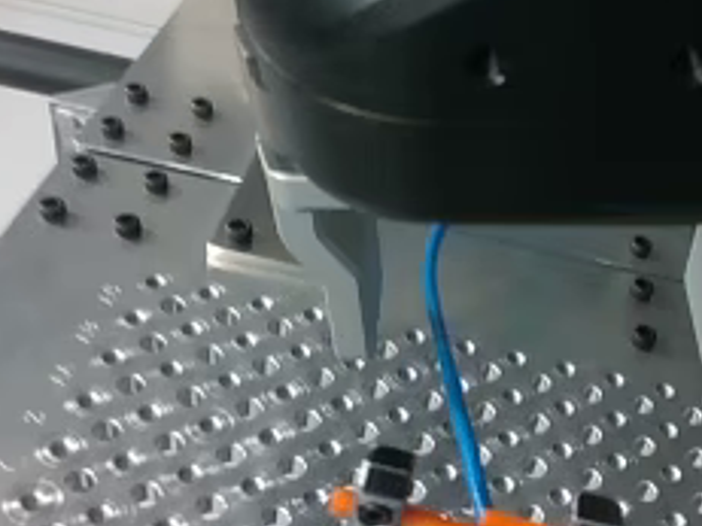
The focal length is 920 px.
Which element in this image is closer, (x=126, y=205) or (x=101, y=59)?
(x=126, y=205)

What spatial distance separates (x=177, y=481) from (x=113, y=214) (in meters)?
0.13

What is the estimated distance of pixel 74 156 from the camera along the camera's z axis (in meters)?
0.41

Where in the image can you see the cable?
(457, 384)

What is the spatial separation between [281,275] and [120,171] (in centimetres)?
9.0

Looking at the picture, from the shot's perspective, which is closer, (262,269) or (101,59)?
(262,269)

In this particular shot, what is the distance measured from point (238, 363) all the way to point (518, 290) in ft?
0.40

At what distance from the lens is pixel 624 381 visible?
34.8cm

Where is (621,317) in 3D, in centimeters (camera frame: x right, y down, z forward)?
(11.3, 2.3, 37.5)

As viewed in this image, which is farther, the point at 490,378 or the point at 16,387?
the point at 490,378

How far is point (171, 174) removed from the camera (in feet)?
1.35

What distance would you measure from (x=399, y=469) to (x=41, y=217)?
1.017 feet

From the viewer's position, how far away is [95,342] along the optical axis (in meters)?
0.34

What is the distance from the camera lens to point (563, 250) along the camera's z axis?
0.40 meters

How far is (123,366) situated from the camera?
0.33 m

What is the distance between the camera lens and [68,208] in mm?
390

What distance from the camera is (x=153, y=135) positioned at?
0.43 meters

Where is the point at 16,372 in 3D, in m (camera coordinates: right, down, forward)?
(-0.110, 0.037, 0.325)
